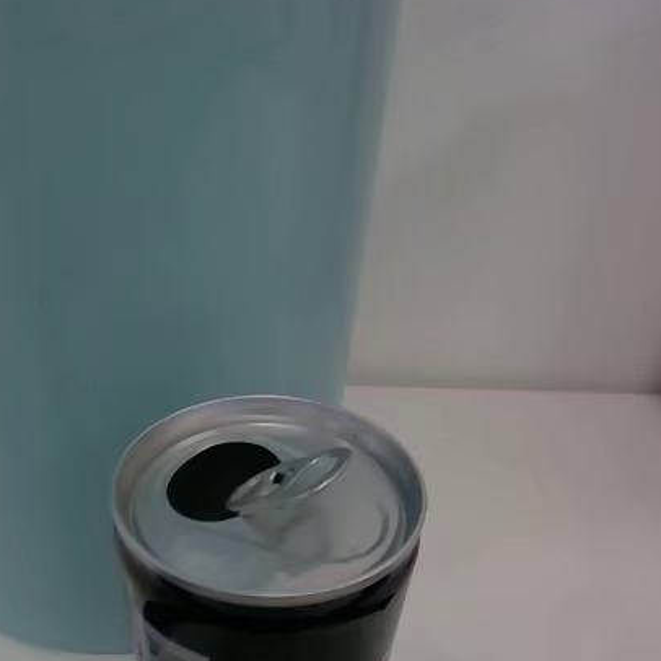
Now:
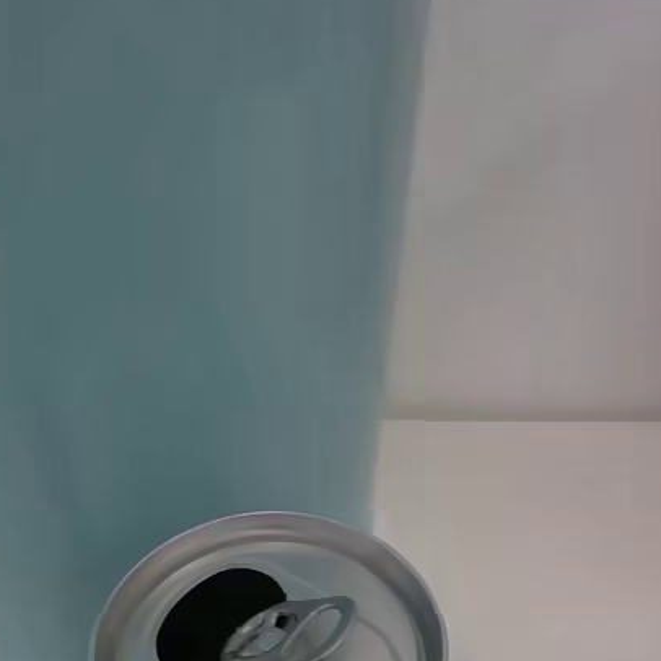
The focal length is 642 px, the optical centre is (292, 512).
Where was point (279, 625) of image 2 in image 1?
[276, 481]
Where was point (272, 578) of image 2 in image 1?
[267, 449]
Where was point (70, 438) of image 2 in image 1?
[78, 331]
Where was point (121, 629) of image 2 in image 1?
[134, 481]
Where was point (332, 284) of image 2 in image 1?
[321, 204]
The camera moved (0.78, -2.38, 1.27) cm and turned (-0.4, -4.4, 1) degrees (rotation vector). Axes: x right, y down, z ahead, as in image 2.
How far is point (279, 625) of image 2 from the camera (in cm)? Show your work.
Same point in image 1: (276, 481)
Lens distortion: small
Without the rotation = (276, 481) rotated by (0.4, 4.4, -1) degrees = (325, 476)
Shift in y = 476 - 625 = -149 px
Pixels from centre = 476 - 512 = -36 px
Depth = (focal length * move down - pixels from centre * move ahead) / shift = (642 * (-2.38) - (-36) * 1.27) / (-149) = (-1527.96 - (-45.72)) / (-149) = -1482.24 / (-149) = 9.9 cm
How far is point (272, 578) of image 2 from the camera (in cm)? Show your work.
Same point in image 1: (267, 449)
Lens distortion: small
Without the rotation = (267, 449) rotated by (0.4, 4.4, -1) degrees = (315, 444)
Shift in y = 444 - 578 = -134 px
Pixels from centre = 444 - 512 = -68 px
Depth = (focal length * move down - pixels from centre * move ahead) / shift = (642 * (-2.38) - (-68) * 1.27) / (-134) = (-1527.96 - (-86.36)) / (-134) = -1441.6 / (-134) = 10.8 cm
